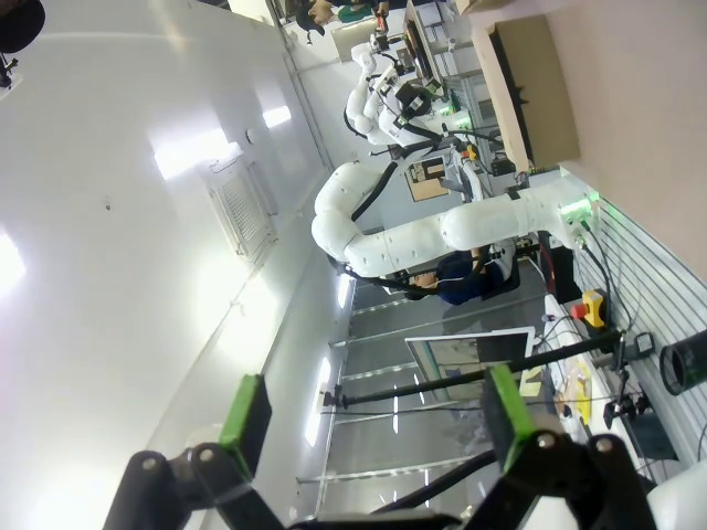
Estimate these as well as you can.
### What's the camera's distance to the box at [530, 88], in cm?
54.6 cm.

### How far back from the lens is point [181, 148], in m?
2.485 m.

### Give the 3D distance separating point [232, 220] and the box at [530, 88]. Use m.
2.641 m.

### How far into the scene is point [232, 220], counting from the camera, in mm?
2895 mm.

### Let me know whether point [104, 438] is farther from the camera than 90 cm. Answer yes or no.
Yes.

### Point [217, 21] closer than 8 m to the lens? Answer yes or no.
Yes.

